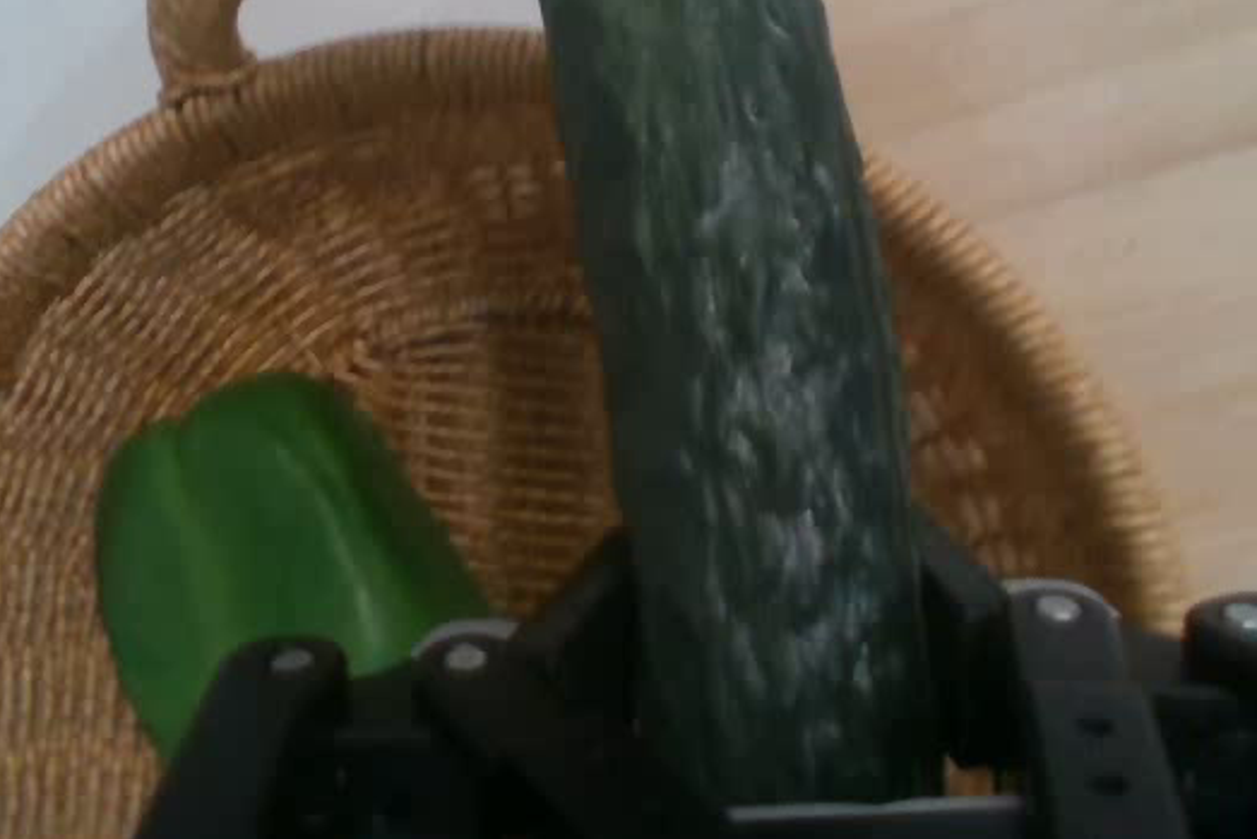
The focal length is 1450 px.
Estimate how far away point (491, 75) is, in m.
0.282
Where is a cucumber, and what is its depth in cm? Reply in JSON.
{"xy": [741, 311], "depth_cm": 14.6}
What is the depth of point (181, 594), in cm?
29.2
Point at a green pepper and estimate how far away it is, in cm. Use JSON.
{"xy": [275, 537], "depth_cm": 28.5}
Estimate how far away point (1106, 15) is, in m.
0.310
